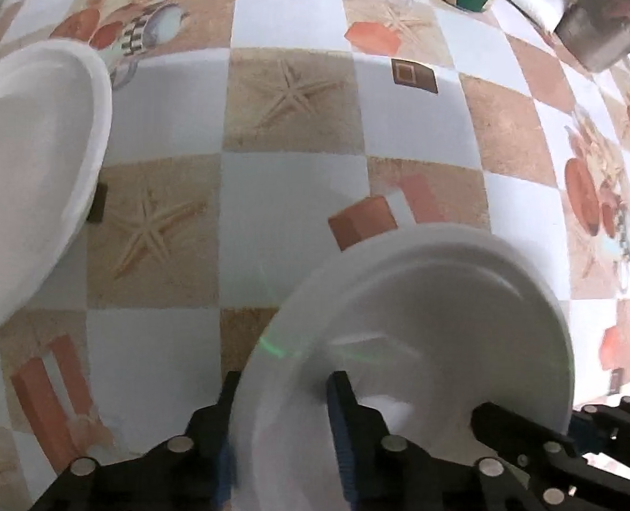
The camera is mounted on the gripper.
**Question:** Please report the distance between the lens and the tabletop @ [294, 234]. Write absent for anything that's not in the picture.
**Answer:** Estimated at 0.136 metres.

**Question:** Under 0.09 metres from the camera, point [505, 108]? Reply YES or NO.
**Answer:** NO

